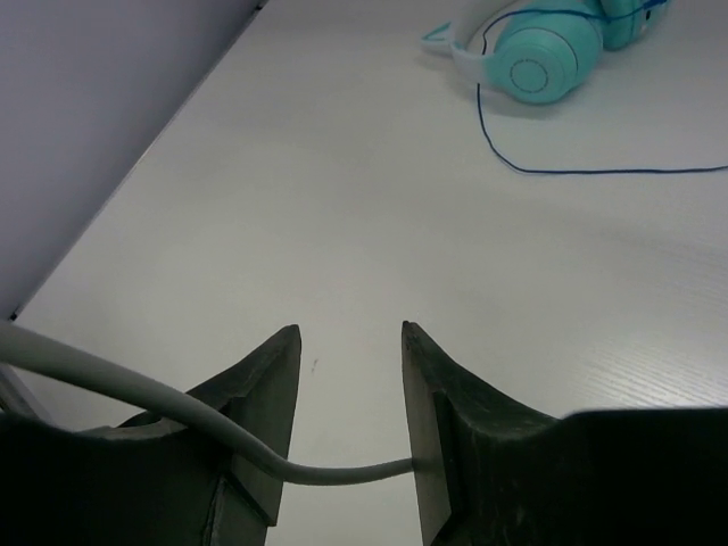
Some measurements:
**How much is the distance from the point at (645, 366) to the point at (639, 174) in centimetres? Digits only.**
15.4

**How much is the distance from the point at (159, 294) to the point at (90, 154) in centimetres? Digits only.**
30.3

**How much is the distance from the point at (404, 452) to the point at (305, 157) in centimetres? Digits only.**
33.1

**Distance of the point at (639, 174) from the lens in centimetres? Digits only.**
34.6

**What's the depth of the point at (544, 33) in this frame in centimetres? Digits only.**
35.3

